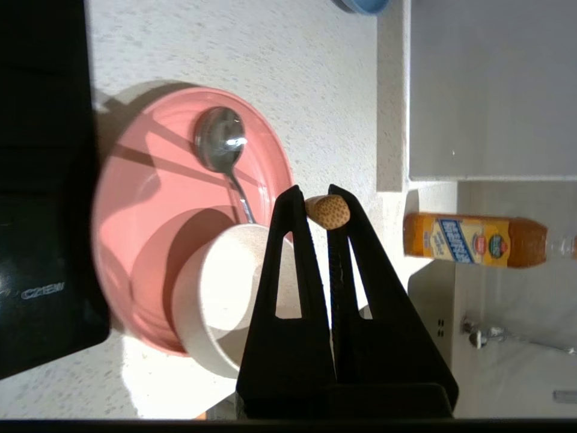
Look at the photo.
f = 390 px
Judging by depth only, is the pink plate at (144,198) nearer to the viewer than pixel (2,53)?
Nope
